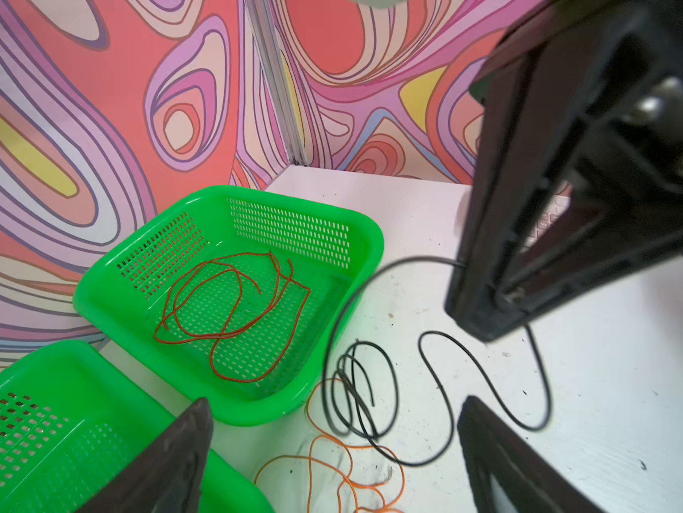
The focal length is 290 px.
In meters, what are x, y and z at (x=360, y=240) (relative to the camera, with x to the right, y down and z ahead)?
(0.025, -0.020, 0.379)

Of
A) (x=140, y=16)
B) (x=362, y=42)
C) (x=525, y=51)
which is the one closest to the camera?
(x=525, y=51)

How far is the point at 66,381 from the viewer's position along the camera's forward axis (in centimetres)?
32.0

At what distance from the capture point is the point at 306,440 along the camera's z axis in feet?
0.986

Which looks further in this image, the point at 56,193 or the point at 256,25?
the point at 256,25

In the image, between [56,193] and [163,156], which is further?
[163,156]

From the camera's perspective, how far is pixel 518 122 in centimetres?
8.7

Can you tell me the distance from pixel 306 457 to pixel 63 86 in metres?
0.522

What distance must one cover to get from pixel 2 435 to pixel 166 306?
20.3 cm

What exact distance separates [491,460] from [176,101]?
1.999 ft

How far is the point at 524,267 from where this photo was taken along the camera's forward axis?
3.86 inches

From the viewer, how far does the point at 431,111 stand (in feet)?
1.840

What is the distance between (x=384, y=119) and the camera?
0.615 meters

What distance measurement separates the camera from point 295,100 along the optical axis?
683mm

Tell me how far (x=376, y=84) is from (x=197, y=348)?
0.550 metres

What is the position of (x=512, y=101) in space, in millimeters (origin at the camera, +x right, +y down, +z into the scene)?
(52, -44, 87)

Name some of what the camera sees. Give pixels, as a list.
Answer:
- red cable (234, 317)

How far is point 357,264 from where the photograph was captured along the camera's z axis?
1.317ft
